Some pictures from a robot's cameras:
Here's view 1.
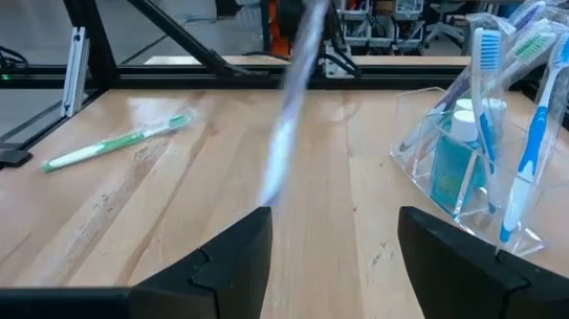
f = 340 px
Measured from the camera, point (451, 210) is 0.318 m away.
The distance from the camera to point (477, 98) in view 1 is 0.252 m.
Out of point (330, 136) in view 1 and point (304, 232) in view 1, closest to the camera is point (304, 232) in view 1.
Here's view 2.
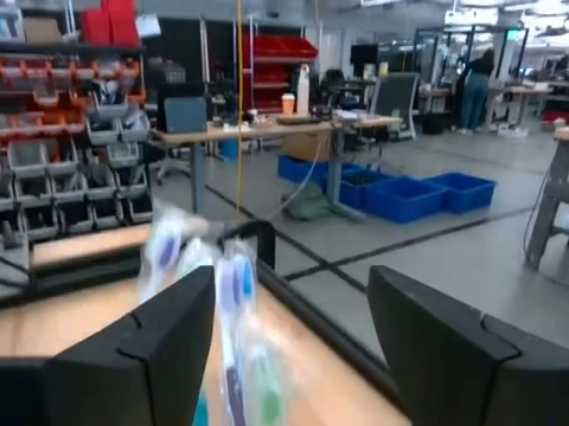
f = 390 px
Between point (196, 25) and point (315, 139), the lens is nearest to point (315, 139).
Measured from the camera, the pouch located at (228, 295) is 0.238 m away.
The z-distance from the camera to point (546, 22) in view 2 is 5.373 m.
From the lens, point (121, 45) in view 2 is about 1.812 m away.
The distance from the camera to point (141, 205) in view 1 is 0.357 m.
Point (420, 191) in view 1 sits 0.352 m from the camera.
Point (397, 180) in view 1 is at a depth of 0.369 m.
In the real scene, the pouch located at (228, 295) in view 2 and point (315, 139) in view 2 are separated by 3.225 m, point to point.
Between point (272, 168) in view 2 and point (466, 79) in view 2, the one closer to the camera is point (272, 168) in view 2.
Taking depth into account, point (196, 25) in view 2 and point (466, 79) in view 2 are 3.809 m apart.
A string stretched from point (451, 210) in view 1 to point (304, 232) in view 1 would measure 0.145 m.
